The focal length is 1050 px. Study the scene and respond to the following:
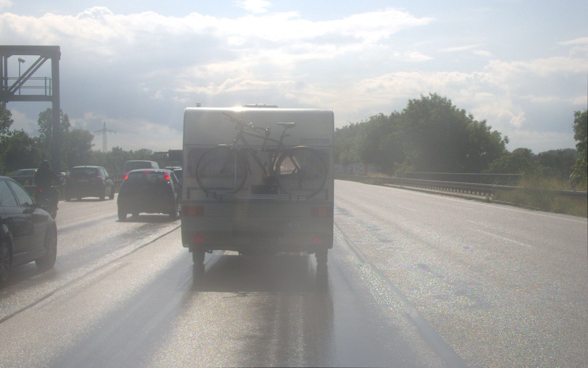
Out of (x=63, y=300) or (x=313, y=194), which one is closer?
(x=63, y=300)

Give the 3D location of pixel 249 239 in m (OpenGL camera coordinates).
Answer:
(-0.59, -0.82, -14.51)

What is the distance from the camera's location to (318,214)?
14383mm

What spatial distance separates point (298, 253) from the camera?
49.2 ft

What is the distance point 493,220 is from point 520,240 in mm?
8391

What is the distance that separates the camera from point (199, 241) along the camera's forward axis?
14.3 metres

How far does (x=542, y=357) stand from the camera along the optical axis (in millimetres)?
8471

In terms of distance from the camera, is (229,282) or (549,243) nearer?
(229,282)

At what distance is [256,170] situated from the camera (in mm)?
14476

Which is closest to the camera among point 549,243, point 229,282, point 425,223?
point 229,282

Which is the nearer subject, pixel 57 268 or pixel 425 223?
pixel 57 268

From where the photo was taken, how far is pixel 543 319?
10.8 meters

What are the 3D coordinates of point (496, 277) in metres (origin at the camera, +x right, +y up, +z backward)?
(2.88, -1.36, -14.75)

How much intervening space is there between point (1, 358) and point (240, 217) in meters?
6.29

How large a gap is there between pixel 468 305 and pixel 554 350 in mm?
2771

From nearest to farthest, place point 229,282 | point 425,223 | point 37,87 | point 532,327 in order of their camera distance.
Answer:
point 532,327 < point 229,282 < point 425,223 < point 37,87

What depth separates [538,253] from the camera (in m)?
19.0

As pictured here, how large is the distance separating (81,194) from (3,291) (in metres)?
35.5

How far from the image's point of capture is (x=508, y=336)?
9554 mm

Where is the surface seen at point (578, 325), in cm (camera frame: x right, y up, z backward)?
(279, -140, -1024)

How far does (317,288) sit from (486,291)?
2440 millimetres

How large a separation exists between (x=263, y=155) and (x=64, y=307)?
13.4ft

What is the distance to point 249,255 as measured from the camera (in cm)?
1456
